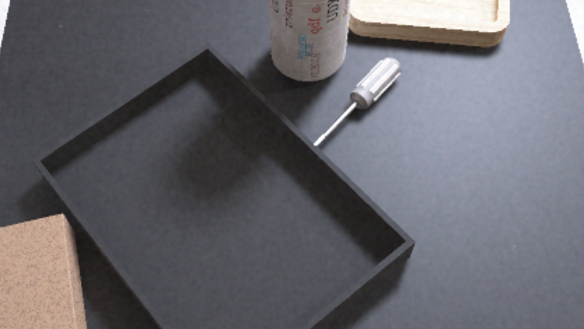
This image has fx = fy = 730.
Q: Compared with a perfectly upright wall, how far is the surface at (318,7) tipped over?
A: 0 degrees
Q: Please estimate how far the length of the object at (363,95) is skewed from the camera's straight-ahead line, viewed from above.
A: 40 degrees
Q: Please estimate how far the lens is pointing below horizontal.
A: 60 degrees
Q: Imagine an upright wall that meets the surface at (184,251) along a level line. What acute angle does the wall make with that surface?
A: 90 degrees
